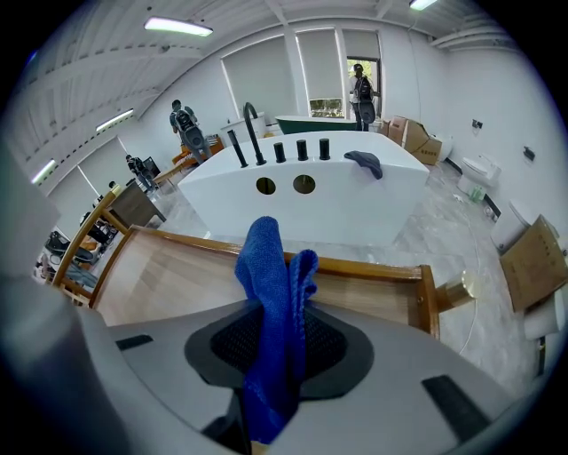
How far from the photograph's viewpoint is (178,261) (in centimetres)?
16.7

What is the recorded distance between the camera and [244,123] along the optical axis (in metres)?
2.381

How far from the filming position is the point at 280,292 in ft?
0.300

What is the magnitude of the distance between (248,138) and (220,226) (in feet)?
8.635

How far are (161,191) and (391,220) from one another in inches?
174.80

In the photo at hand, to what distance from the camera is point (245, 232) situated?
1062 mm

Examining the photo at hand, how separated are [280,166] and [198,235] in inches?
45.36

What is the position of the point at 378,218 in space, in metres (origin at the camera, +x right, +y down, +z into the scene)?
(0.534, -0.092, 0.641)

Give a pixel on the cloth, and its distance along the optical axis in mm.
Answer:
(273, 294), 91 mm

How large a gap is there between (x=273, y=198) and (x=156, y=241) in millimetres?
606

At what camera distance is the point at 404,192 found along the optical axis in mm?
482

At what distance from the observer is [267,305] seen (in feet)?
0.291

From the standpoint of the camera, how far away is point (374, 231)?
2.372 ft

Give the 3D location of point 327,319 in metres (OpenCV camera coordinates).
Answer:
(0.027, 0.050, 0.069)

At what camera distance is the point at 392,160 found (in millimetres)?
449

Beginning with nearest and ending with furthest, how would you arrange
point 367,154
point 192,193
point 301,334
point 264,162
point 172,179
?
point 301,334 → point 367,154 → point 264,162 → point 192,193 → point 172,179

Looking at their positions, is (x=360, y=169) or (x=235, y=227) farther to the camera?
(x=235, y=227)

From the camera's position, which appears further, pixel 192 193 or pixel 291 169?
pixel 192 193
